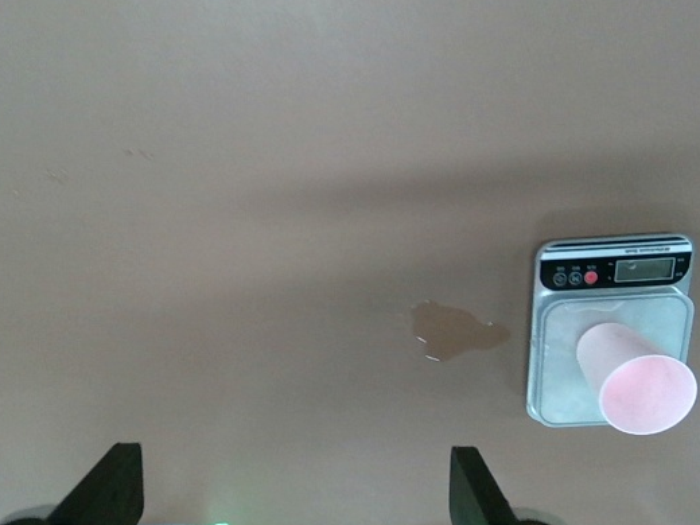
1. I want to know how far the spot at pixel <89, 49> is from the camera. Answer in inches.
The spot at pixel <89, 49> sits about 17.6 inches away.
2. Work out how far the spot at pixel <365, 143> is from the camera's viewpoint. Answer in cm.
Depth: 47.8 centimetres.
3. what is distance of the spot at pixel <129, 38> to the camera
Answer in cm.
It's 44.5 centimetres away.
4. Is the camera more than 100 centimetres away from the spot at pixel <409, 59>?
Nope
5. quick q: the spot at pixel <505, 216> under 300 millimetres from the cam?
Nope
